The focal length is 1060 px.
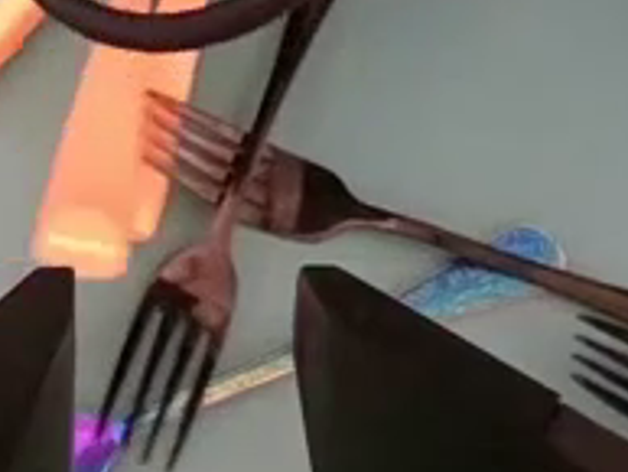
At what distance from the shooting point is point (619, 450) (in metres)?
0.08

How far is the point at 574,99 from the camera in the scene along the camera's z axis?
34.8 cm

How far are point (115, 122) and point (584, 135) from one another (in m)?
0.14

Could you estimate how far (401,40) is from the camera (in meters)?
0.34

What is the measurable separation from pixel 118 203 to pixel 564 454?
22.6 cm

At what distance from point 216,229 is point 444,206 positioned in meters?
0.07

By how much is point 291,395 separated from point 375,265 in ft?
0.15

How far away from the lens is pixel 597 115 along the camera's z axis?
34.8cm

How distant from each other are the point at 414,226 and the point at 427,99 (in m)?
0.04

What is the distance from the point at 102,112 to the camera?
0.970 ft

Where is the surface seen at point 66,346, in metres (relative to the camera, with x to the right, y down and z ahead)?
(-0.021, 0.009, 0.087)

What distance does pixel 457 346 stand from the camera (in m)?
0.09

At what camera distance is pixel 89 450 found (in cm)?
26.7

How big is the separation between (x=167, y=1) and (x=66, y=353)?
240 millimetres

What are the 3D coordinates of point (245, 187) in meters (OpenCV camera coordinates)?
(-0.020, -0.014, 0.302)

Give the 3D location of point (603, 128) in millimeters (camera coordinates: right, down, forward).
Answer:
(86, -34, 347)

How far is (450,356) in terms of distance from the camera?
8.9 centimetres

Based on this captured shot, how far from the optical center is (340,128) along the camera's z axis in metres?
0.32
